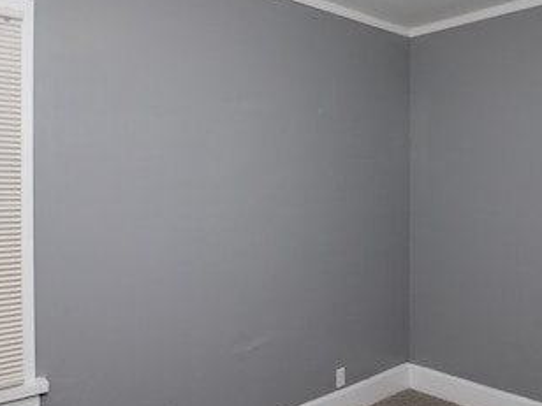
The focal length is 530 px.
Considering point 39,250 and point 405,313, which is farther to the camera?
point 405,313

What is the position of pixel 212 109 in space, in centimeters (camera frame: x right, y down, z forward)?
(-29, -48, 274)

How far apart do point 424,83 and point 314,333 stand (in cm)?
189

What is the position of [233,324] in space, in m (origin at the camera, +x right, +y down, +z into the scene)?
(-0.19, 0.64, 2.86)

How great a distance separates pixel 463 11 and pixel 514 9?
32 centimetres

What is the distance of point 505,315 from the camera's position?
321 cm

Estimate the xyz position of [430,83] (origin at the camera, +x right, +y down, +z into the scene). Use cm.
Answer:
(113, -85, 360)

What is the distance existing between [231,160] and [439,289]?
178cm

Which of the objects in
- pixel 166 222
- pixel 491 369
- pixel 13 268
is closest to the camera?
pixel 13 268

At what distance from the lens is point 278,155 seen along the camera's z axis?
9.95ft

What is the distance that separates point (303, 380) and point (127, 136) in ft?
5.80

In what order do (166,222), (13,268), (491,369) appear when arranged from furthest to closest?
1. (491,369)
2. (166,222)
3. (13,268)

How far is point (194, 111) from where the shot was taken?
2.67 metres

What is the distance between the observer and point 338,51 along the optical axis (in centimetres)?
330

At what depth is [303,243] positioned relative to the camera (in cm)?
318

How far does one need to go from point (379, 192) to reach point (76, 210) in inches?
79.2

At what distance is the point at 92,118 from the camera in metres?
2.36

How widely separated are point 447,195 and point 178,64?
2.00 meters

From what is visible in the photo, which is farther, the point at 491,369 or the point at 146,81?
the point at 491,369

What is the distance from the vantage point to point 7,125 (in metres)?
2.17

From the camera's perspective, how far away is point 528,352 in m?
3.11

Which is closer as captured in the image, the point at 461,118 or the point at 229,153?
the point at 229,153

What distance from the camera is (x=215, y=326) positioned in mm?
2796
